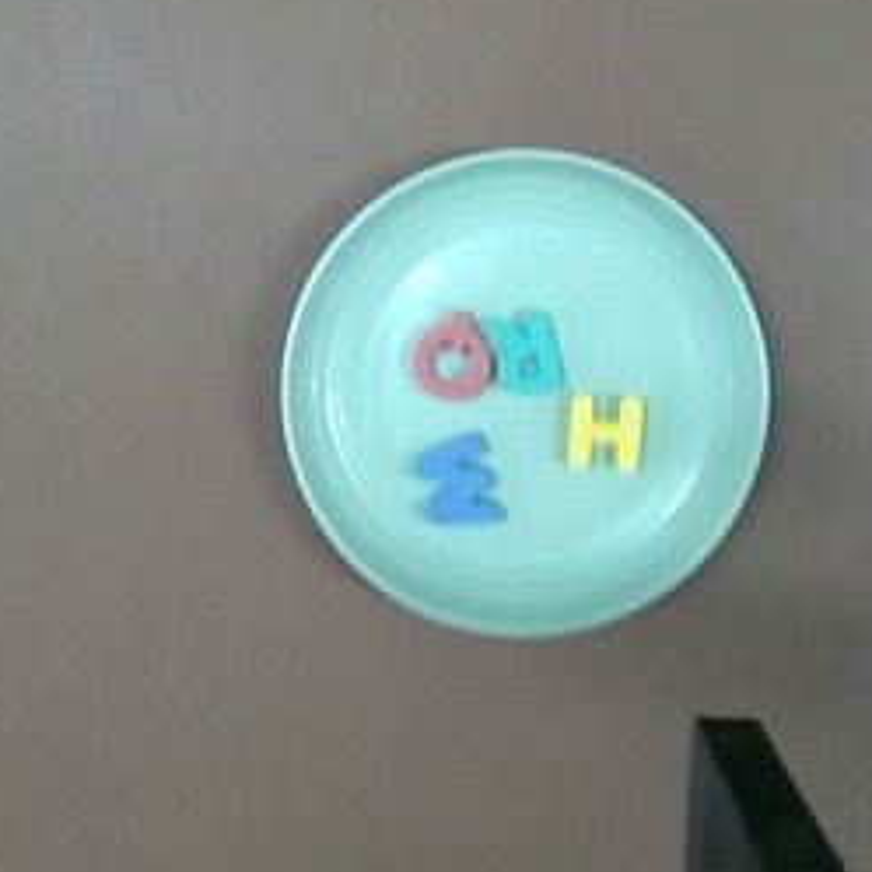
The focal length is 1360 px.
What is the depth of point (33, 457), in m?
0.594
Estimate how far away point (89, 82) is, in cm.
59.0
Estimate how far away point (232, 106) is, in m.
0.587
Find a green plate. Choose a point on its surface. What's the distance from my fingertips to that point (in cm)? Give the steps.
Where the fingertips would meet: at (293, 783), depth ≈ 16.4 cm
Green plate: at (513, 292), depth ≈ 57.9 cm
Ahead = object depth - fingertip depth = 57.9 - 16.4 = 41.5 cm
Right of the fingertips ≈ 6.7 cm
Down from the fingertips ≈ -5.3 cm
Total distance = √(ahead² + right² + down²) = √(41.5² + 6.7² + (-5.3)²) = 42.4 cm
